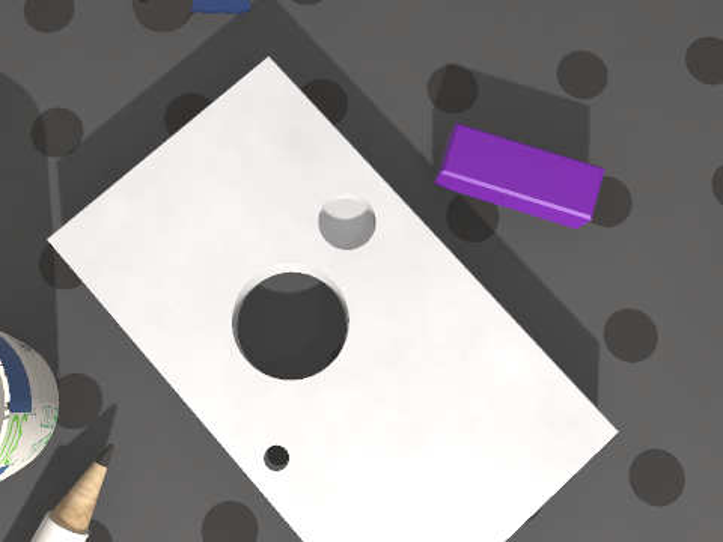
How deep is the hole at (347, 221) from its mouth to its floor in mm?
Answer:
8
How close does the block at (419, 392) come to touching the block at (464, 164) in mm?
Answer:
20
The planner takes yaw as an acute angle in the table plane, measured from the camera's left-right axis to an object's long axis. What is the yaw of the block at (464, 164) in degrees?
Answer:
17
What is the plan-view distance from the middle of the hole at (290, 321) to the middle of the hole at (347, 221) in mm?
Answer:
47
